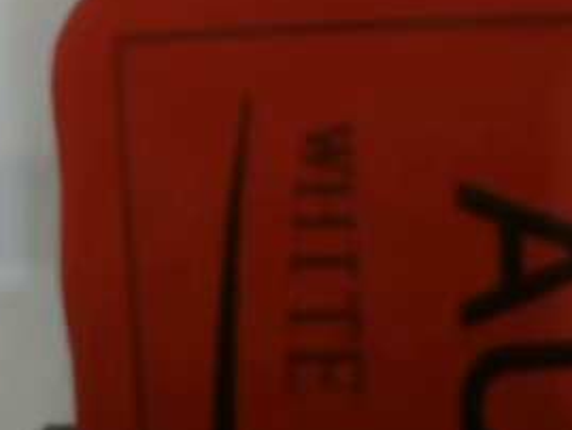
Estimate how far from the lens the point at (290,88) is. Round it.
The point at (290,88) appears at a camera distance of 0.10 m.
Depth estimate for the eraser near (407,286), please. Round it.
From where the picture was taken, the eraser near (407,286) is about 0.10 m away.
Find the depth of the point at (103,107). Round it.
The point at (103,107) lies at roughly 0.10 m from the camera.
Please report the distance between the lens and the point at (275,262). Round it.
The estimated depth of the point at (275,262) from the camera is 0.10 m.
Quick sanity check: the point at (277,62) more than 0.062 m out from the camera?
yep
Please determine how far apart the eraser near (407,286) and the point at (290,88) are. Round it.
The real-world distance between the eraser near (407,286) and the point at (290,88) is approximately 0.02 m.
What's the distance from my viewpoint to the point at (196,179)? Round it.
The point at (196,179) sits 0.10 m from the camera.
